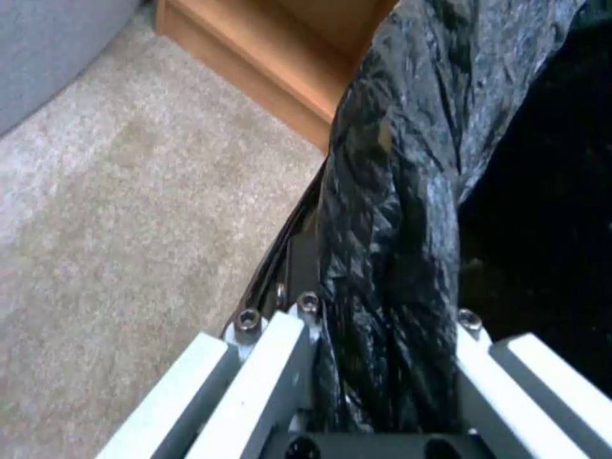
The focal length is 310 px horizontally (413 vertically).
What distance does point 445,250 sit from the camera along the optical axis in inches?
3.10

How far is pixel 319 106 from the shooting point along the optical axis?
630 millimetres

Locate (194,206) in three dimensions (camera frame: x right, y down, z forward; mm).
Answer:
(-154, -22, 435)

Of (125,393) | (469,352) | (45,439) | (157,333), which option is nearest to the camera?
(469,352)

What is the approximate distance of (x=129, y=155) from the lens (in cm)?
42.4

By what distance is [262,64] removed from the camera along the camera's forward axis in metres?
0.602

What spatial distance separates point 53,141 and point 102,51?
17.8 centimetres

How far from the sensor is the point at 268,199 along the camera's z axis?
1.714 ft

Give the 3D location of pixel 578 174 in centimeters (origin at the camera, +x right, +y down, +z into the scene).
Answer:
(15.9, -2.3, 18.0)

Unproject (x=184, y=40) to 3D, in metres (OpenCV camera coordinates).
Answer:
(-0.235, -0.273, 0.604)

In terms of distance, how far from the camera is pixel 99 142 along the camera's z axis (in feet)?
1.345

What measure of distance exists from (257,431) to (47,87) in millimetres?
482

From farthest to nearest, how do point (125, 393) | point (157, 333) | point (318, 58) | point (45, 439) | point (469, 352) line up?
1. point (318, 58)
2. point (157, 333)
3. point (125, 393)
4. point (45, 439)
5. point (469, 352)

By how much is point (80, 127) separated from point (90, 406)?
27.7 cm

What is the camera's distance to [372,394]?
85mm

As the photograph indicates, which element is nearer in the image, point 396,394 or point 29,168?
point 396,394

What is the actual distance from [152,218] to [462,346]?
1.293 ft

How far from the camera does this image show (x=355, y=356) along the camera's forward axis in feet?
0.286

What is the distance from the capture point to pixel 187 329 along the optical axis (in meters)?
0.346

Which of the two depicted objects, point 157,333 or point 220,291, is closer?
point 157,333

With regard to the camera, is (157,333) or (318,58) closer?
(157,333)

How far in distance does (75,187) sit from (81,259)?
78mm

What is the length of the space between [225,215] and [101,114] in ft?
0.661
